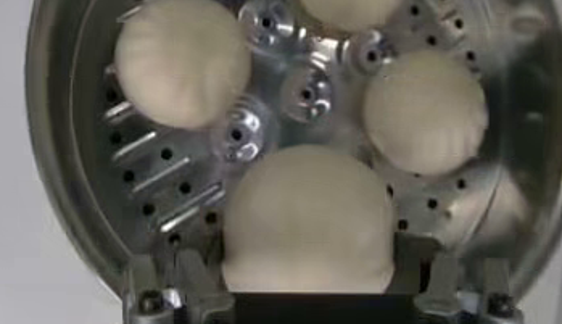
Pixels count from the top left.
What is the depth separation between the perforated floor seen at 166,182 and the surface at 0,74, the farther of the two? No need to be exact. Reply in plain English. How much farther the surface at 0,74 is than the perforated floor seen at 166,182 from the camera: 0.12 m.
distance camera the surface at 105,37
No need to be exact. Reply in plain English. The photo places the surface at 105,37 at a depth of 0.30 m.
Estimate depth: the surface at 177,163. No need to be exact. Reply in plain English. The z-distance from the camera to the surface at 177,163 is 0.31 m.
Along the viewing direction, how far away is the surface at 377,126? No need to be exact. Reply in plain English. Measured from the camera, the surface at 377,126 is 0.32 m away.
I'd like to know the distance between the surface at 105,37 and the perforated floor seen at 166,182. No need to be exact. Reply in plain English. Taking depth into account, the surface at 105,37 and the perforated floor seen at 166,182 are 0.09 m apart.
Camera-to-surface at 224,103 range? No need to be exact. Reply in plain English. The distance between the lens and the surface at 224,103 is 0.29 m.
